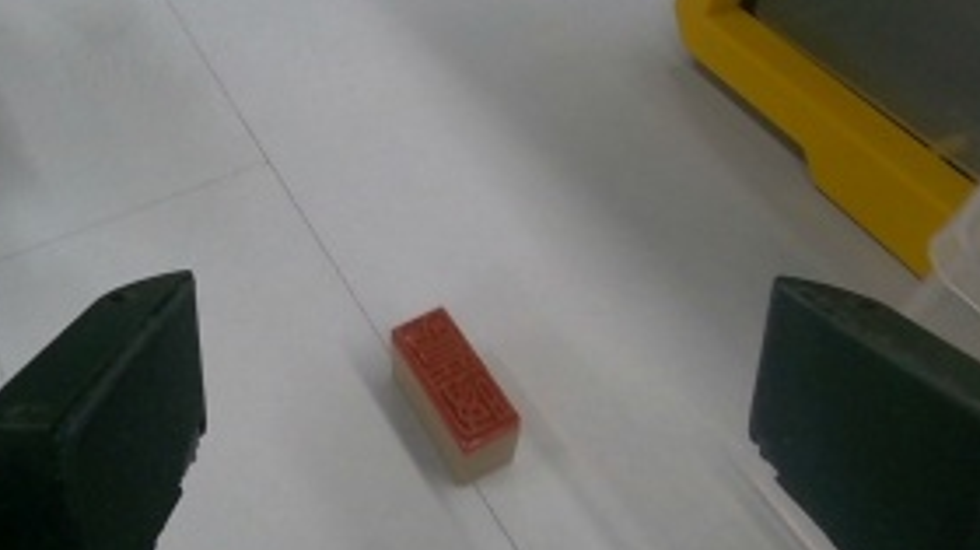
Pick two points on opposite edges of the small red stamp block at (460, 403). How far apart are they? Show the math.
Actual size ≈ 3.9 cm
Endpoints: (411, 319), (496, 463)
Size in pixels = √((496 - 411)² + (463 - 319)²) = 167 px
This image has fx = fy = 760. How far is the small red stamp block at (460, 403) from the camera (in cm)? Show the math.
Distance from the camera = focal length × actual size / size in pixels = 760 × 3.9 / 167 = 17.7 cm
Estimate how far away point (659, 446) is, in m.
0.190
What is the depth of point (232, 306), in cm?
21.3
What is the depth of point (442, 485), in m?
0.184
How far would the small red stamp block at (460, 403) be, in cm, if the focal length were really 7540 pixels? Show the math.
Distance from the camera = focal length × actual size / size in pixels = 7540 × 3.9 / 167 = 176.1 cm
